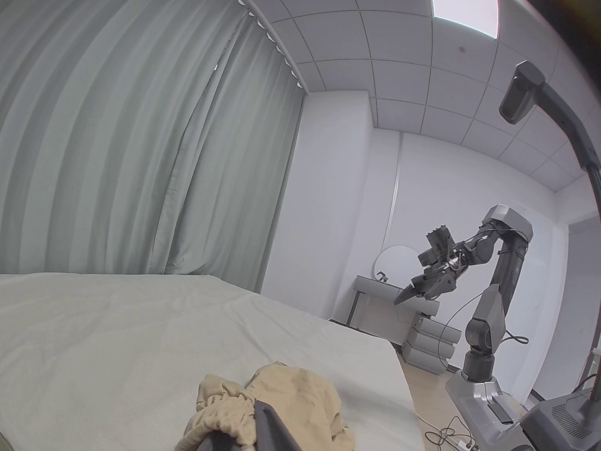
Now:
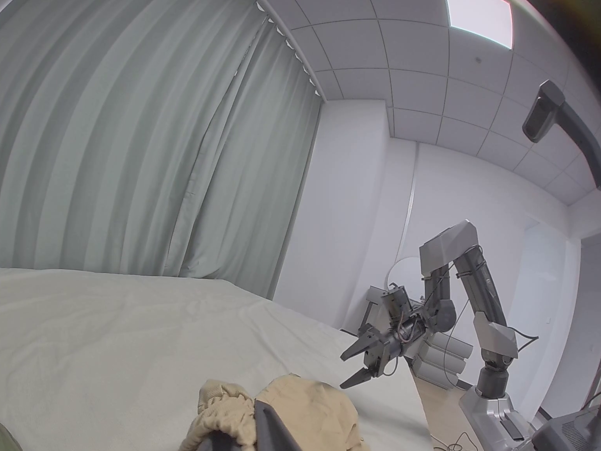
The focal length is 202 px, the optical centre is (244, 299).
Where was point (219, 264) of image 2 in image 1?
[205, 259]
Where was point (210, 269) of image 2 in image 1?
[196, 265]
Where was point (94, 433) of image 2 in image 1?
[81, 428]
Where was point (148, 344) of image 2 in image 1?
[133, 342]
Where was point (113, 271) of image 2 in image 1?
[98, 272]
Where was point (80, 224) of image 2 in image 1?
[63, 226]
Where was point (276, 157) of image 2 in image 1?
[258, 151]
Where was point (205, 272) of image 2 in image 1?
[190, 268]
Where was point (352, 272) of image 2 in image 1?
[339, 263]
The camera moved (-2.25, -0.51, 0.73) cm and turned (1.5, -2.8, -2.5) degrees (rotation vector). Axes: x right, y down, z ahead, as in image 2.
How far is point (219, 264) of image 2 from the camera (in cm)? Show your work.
In image 1: (205, 259)
Lens distortion: small
Corrected for the turn = (205, 259) rotated by (-1.5, 2.8, 2.5) degrees = (217, 263)
Disparity in x = 217 - 219 = -2 px, too small to triangulate
Depth by eye ~ 155.8 cm
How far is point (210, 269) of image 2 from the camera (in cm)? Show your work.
In image 1: (196, 265)
Lens distortion: small
Corrected for the turn = (196, 265) rotated by (-1.5, 2.8, 2.5) degrees = (208, 269)
Disparity in x = 208 - 210 = -2 px, too small to triangulate
Depth by eye ~ 152.3 cm
